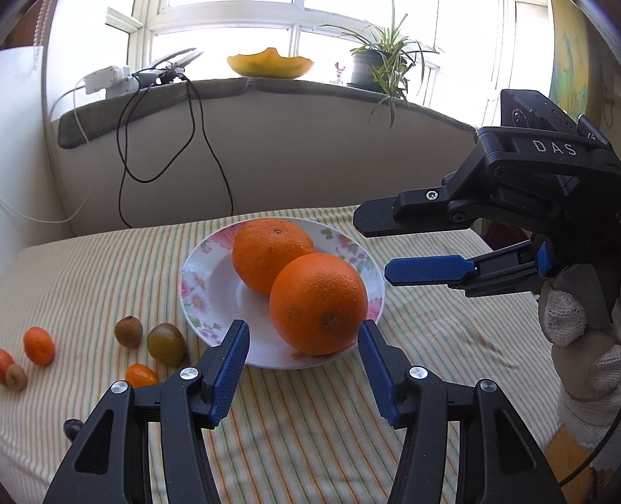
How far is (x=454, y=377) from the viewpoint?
170mm

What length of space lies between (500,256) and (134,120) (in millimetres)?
548

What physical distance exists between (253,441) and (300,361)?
0.064 meters

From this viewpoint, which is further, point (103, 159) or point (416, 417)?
point (103, 159)

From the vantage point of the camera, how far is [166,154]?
0.397m

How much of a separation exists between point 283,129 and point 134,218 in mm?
374

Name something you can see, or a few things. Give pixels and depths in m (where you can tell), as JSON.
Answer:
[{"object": "floral plate", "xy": [212, 292], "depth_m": 0.200}, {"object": "dark fruit", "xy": [72, 428]}, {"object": "striped tabletop", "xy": [309, 429], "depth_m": 0.134}]

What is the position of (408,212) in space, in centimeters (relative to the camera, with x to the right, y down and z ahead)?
(4.2, -1.7, 10.0)

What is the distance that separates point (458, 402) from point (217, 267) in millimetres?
216

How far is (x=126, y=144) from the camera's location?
1.056 ft

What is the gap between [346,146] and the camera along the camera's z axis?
1.685ft

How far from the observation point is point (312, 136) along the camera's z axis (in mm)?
477

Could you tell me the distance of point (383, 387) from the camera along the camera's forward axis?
77 millimetres

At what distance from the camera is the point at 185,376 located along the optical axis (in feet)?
0.230

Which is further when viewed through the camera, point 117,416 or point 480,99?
point 480,99

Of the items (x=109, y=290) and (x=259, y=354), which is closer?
(x=259, y=354)

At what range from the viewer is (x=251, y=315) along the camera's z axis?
202mm

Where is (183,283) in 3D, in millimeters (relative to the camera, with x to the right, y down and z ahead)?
(-104, 25, 184)
